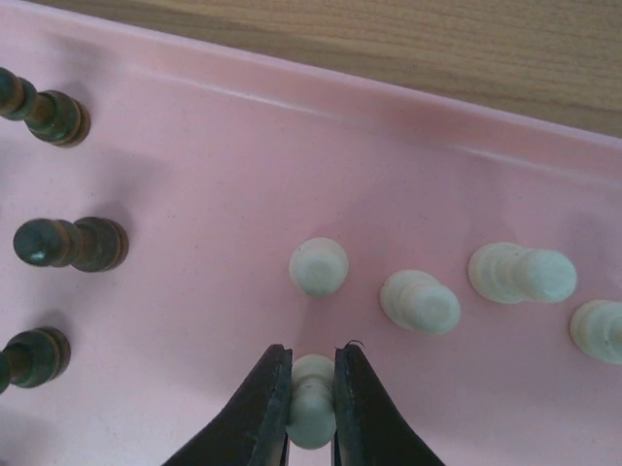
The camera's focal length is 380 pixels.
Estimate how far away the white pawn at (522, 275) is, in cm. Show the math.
Physical span ≈ 1.2 cm
Edges: (522, 248), (522, 300)
Apparent span = 300 − 248 = 52 px
Distance from the camera = focal length × physical span / apparent span = 380 × 1.2 / 52 = 8.8 cm
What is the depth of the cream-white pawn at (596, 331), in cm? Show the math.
Physical span ≈ 1.5 cm
Edges: (596, 300), (596, 357)
Apparent span = 357 − 300 = 57 px
Distance from the camera = focal length × physical span / apparent span = 380 × 1.5 / 57 = 10.0 cm
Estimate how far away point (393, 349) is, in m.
0.10
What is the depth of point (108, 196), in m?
0.11
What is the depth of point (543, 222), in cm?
10.3
